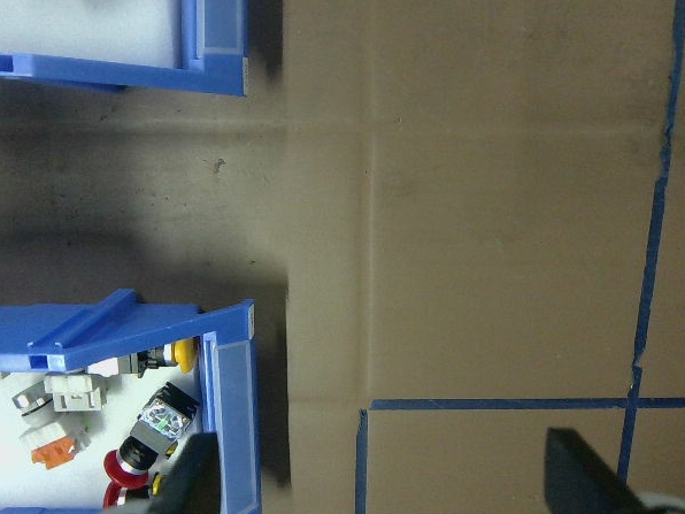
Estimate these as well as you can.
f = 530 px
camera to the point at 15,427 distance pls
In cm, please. Approximately 46.3 centimeters
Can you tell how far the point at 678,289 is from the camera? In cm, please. Approximately 44.1 centimeters
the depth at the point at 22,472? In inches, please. Approximately 18.7 inches
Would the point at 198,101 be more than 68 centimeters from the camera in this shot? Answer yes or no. No
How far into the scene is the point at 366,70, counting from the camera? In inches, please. Approximately 15.8 inches
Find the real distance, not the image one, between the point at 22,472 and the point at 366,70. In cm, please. Approximately 45.6 centimeters
